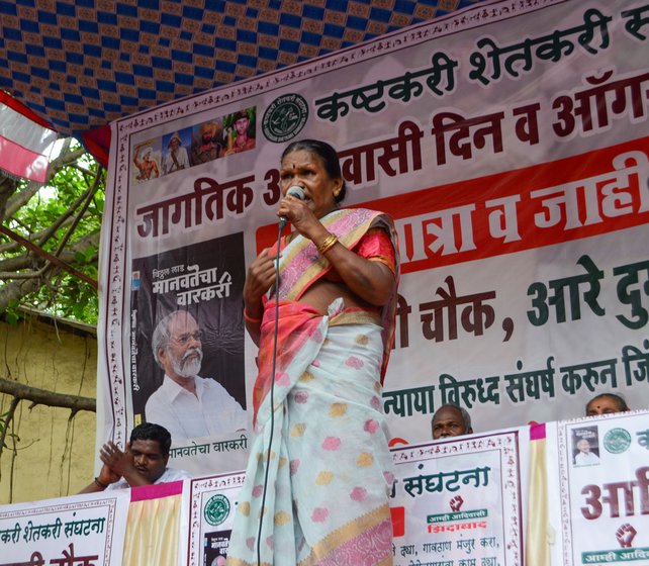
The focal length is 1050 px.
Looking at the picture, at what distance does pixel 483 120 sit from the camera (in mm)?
5352

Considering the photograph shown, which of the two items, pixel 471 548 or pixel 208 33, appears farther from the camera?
pixel 208 33

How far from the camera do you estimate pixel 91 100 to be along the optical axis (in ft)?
20.8

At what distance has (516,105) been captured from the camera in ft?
17.3

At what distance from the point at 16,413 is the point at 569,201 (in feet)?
25.6

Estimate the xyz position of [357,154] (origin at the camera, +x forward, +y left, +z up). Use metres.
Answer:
(5.70, -0.18, 0.70)

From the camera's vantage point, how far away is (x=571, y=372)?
190 inches

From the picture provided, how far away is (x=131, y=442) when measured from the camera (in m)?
5.65

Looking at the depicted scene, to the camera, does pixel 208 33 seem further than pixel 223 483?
Yes

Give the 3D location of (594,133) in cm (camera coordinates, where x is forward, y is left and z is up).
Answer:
(501, -129, 71)

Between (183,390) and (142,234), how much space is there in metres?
1.03

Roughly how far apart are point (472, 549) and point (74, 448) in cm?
889

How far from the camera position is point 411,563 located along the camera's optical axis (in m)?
3.34

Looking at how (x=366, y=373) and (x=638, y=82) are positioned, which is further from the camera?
(x=638, y=82)

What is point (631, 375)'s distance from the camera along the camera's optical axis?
468 centimetres

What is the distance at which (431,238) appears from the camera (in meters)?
5.38

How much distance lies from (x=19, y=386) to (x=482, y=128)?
13.4ft

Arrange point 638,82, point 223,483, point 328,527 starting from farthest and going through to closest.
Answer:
point 638,82
point 223,483
point 328,527

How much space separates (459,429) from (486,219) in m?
1.04

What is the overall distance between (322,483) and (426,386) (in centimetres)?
229

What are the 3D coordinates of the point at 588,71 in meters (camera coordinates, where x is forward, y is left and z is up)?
(5.09, -1.28, 1.02)

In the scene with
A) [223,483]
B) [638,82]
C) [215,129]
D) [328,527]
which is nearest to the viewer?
[328,527]

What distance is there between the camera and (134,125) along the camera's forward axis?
6.52 meters
